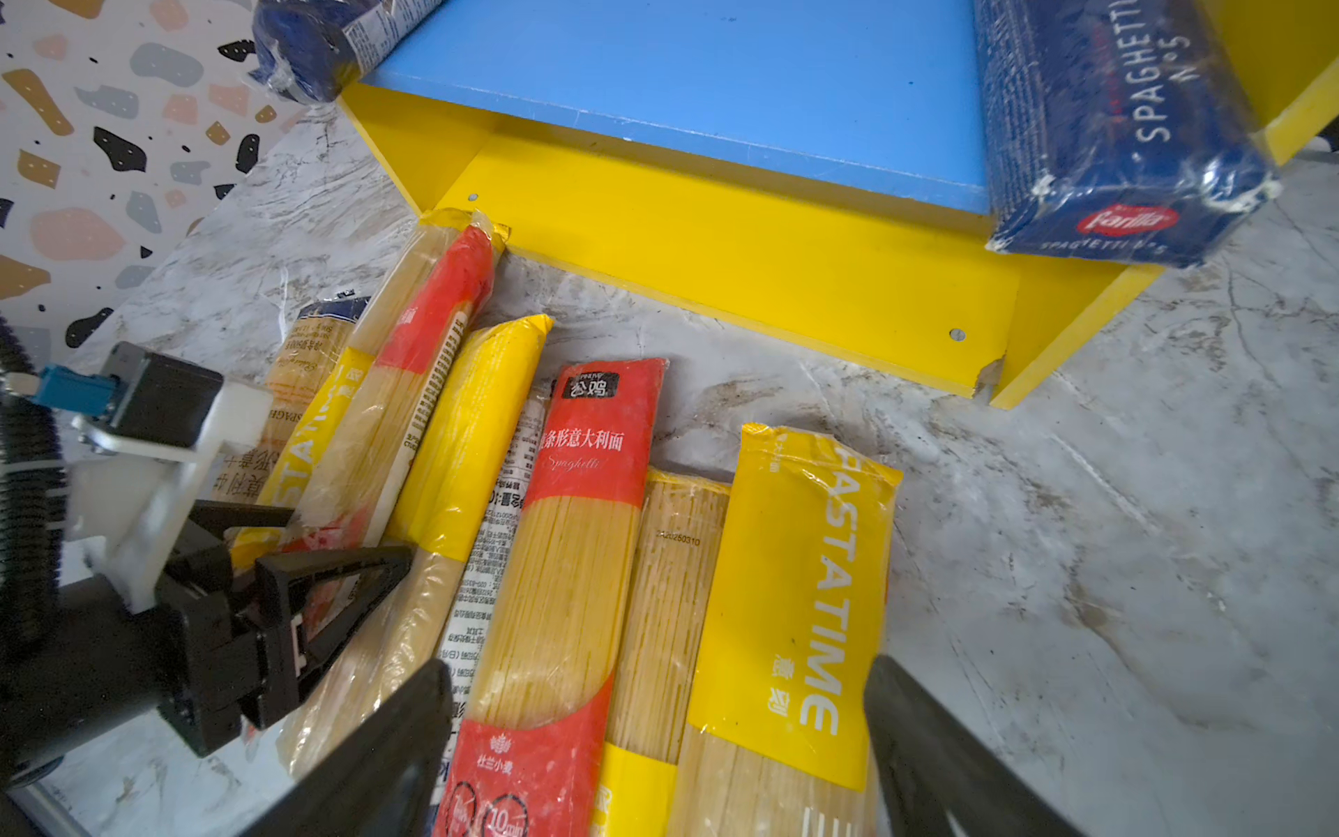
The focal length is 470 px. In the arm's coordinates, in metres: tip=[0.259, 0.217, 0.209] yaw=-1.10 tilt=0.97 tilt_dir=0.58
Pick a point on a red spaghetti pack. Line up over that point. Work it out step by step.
Red spaghetti pack: pixel (573, 542)
Spot straight below the gripper: (703, 683)
Error right in the picture ~ -0.069 m
Error up in the picture ~ 0.067 m
Picture right, in the arm's axes = (cos(yaw), sin(yaw)) = (cos(-1.10), sin(-1.10)) = (0.454, -0.891)
Picture up, in the arm's axes = (-sin(yaw), cos(yaw)) = (0.891, 0.454)
Move = error right * picture right + error up * picture up = -0.069 * (0.454, -0.891) + 0.067 * (0.891, 0.454) = (0.028, 0.092) m
Goal = tip + move = (0.259, 0.217) + (0.028, 0.092) = (0.287, 0.309) m
Distance to move = sqrt(0.028**2 + 0.092**2) = 0.096 m
Lined up before moving (within 0.02 m)? 0.096 >= 0.02, so no
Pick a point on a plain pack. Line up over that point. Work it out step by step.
Plain pack: pixel (678, 601)
Spot straight below the gripper: (703, 683)
Error right in the picture ~ -0.013 m
Error up in the picture ~ 0.037 m
Picture right, in the arm's axes = (cos(yaw), sin(yaw)) = (cos(-1.10), sin(-1.10)) = (0.454, -0.891)
Picture up, in the arm's axes = (-sin(yaw), cos(yaw)) = (0.891, 0.454)
Move = error right * picture right + error up * picture up = -0.013 * (0.454, -0.891) + 0.037 * (0.891, 0.454) = (0.027, 0.028) m
Goal = tip + move = (0.259, 0.217) + (0.027, 0.028) = (0.286, 0.245) m
Distance to move = sqrt(0.027**2 + 0.028**2) = 0.039 m
Lined up before moving (within 0.02 m)? 0.039 >= 0.02, so no
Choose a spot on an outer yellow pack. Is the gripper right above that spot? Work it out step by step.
Outer yellow pack: pixel (796, 615)
Spot straight below the gripper: (703, 683)
Error right in the picture ~ 0.045 m
Error up in the picture ~ 0.025 m
Picture right, in the arm's axes = (cos(yaw), sin(yaw)) = (cos(-1.10), sin(-1.10)) = (0.454, -0.891)
Picture up, in the arm's axes = (-sin(yaw), cos(yaw)) = (0.891, 0.454)
Move = error right * picture right + error up * picture up = 0.045 * (0.454, -0.891) + 0.025 * (0.891, 0.454) = (0.043, -0.029) m
Goal = tip + move = (0.259, 0.217) + (0.043, -0.029) = (0.302, 0.188) m
Distance to move = sqrt(0.043**2 + (-0.029)**2) = 0.052 m
Lined up (within 0.02 m)? 0.052 >= 0.02, so no
